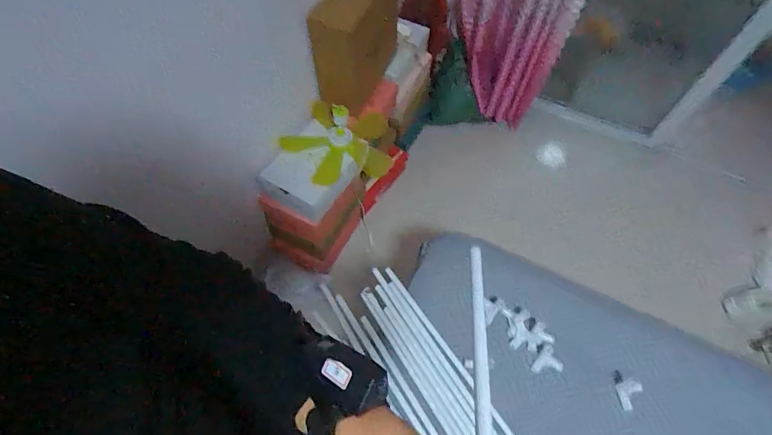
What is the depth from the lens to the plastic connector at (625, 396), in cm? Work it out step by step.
Edges: (621, 380), (632, 410)
Real span across the view ≈ 6.9 cm
Span in the image = √((632 − 621)² + (410 − 380)²) = 32 px
Focal length ≈ 390 px
Distance = focal length × real span / span in the image = 390 × 6.9 / 32 = 84.1 cm
